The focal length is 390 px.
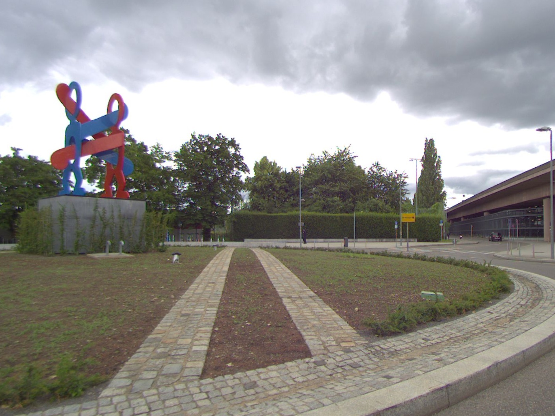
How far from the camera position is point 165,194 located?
170ft

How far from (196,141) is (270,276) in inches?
1797

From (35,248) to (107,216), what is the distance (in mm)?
2816

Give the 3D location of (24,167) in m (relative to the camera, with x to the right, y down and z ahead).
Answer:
(-31.29, -4.83, 51.87)

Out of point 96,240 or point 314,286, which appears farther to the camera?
point 96,240

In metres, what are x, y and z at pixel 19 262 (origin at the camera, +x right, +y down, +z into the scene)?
(-7.90, 1.63, 12.77)

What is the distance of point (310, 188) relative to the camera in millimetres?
64067

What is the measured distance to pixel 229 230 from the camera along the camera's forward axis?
57.7m

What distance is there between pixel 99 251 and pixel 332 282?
1104cm

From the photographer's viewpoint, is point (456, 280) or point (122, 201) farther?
point (122, 201)

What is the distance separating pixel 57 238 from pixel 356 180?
50.1 meters

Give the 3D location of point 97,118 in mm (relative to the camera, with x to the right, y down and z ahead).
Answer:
(-8148, -3925, 18752)

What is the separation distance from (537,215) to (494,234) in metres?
12.1

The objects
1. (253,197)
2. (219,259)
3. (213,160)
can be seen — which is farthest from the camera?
(253,197)

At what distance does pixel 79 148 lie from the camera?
18445mm

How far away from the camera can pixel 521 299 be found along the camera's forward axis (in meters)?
7.43

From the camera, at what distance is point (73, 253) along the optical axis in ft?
53.1

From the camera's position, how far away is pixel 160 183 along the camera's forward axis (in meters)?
53.1

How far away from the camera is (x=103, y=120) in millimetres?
19132

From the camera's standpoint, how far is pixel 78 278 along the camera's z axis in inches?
367

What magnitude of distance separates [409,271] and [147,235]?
1197 cm

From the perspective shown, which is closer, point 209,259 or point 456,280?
point 456,280

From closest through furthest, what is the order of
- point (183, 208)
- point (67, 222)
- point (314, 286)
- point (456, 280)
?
point (314, 286), point (456, 280), point (67, 222), point (183, 208)
